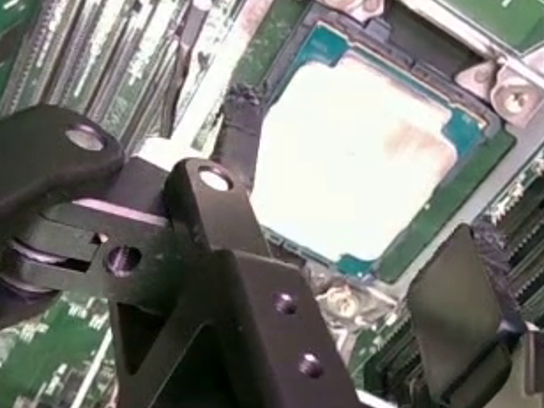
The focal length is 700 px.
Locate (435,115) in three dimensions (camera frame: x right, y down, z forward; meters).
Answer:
(0.037, -0.020, 0.157)

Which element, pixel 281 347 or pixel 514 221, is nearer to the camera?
pixel 281 347

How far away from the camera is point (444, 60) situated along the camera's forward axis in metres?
0.156

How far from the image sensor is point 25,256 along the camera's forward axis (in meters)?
0.097

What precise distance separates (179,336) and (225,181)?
1.11 inches

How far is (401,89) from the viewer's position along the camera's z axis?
0.509ft

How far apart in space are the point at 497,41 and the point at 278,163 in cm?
5.6

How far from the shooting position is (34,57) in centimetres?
16.2

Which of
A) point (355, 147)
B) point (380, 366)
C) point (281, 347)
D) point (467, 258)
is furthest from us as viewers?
point (380, 366)

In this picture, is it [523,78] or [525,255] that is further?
[525,255]

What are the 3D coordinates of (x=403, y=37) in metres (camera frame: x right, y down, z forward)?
(0.029, -0.036, 0.154)

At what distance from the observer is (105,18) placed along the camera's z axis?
0.515 ft

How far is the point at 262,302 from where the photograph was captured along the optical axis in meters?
0.082

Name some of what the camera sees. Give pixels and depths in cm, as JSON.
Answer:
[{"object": "cpu", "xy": [378, 163], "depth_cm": 16.3}]

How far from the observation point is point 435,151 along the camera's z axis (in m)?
0.161

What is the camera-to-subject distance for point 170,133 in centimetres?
17.1

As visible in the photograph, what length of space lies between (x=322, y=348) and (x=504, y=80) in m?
0.097

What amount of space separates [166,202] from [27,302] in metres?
0.025
